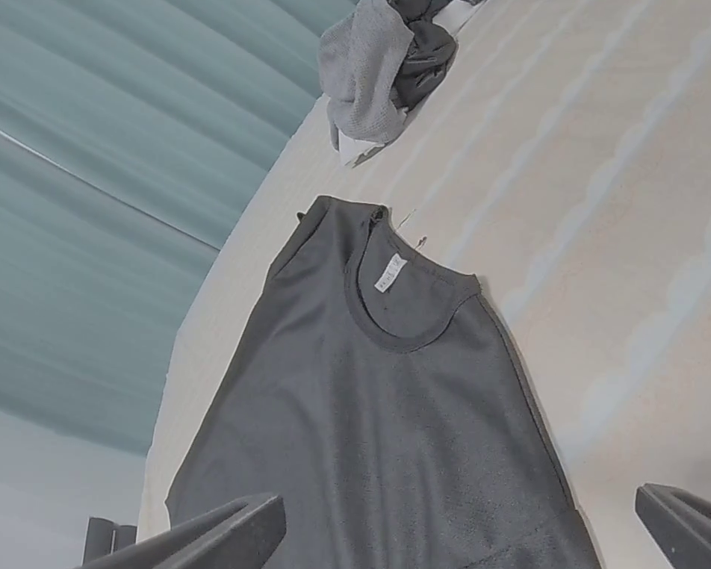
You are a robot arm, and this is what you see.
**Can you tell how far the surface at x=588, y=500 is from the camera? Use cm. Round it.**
12 cm

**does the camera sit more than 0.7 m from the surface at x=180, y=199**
yes

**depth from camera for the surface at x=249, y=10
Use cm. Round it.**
134 cm

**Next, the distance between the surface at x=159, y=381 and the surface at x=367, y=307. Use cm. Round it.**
219 cm

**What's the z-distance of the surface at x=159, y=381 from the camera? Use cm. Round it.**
211 cm

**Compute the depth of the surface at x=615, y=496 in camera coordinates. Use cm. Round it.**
11 cm

